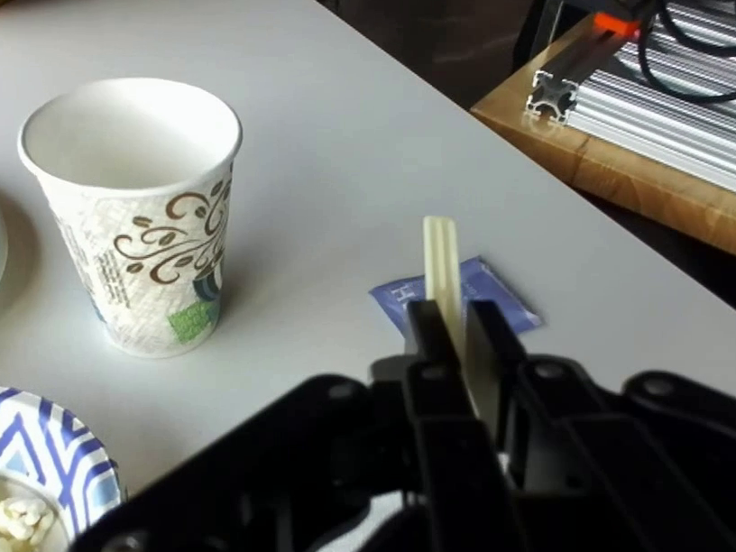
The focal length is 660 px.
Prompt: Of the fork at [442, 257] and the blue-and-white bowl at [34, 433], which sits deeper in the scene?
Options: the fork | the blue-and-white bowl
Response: the blue-and-white bowl

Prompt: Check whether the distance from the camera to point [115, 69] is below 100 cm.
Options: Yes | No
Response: Yes

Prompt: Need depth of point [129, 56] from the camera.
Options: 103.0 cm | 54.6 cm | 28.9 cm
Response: 54.6 cm

